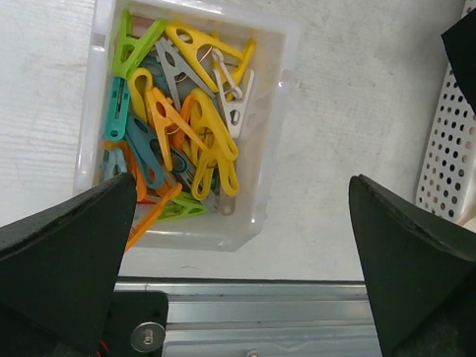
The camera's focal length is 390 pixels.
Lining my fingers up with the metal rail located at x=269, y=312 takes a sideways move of 1.7 centimetres right.
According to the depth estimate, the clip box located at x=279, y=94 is 24.4 centimetres from the camera.
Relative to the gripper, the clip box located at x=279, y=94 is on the right.
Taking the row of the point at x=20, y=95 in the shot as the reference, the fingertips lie below it.
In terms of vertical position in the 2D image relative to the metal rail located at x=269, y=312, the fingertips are further up.
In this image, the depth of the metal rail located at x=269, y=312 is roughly 36.9 centimetres.
